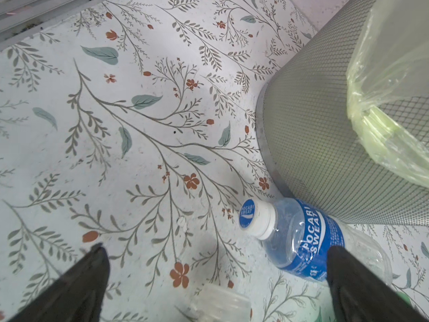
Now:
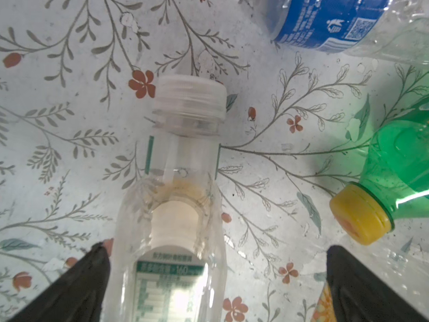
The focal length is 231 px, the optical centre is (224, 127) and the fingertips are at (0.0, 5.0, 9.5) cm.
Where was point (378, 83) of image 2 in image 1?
[325, 298]
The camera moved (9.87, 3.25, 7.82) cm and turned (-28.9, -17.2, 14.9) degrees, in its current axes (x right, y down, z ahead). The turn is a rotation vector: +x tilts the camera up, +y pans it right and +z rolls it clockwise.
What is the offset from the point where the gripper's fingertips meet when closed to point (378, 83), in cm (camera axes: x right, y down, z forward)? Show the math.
Same point in image 1: (325, 298)
Lens distortion: small, but non-square pixels can throw off triangulation
Depth by eye: about 16.9 cm
Right of the camera: about 11.4 cm
Down from the camera: about -3.0 cm
From the fingertips = (right, down, depth) - fingertips = (11.4, -3.0, 16.9) - (0.0, 5.0, 9.5) = (11.4, -8.0, 7.4) cm
Would closing now pinch that exact spot? no
